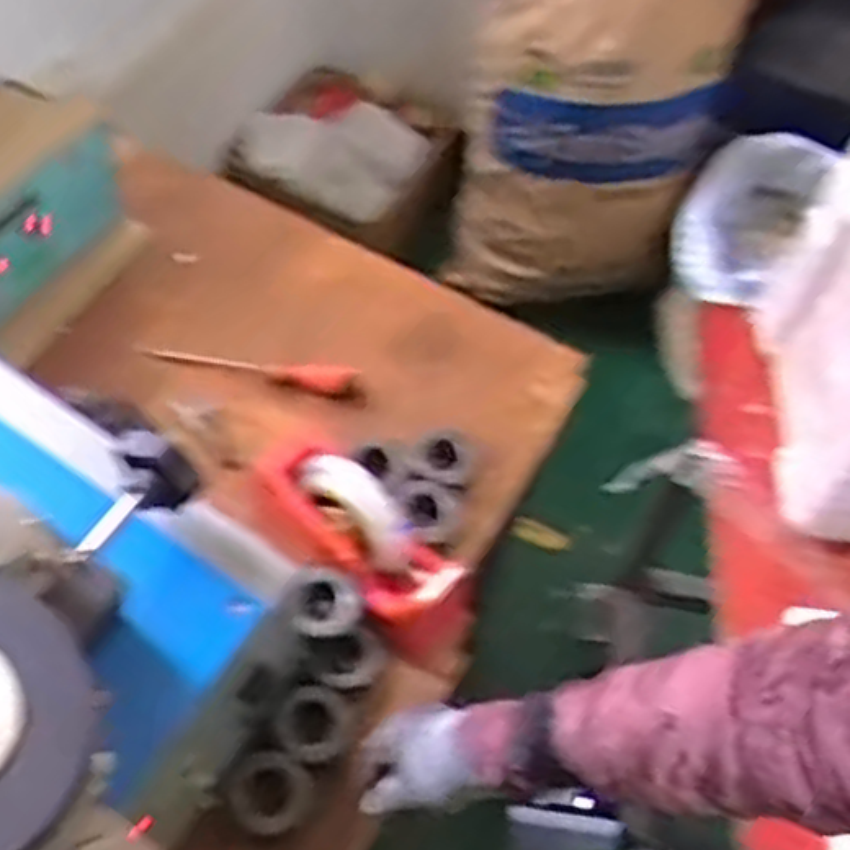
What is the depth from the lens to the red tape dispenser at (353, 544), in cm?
92.4
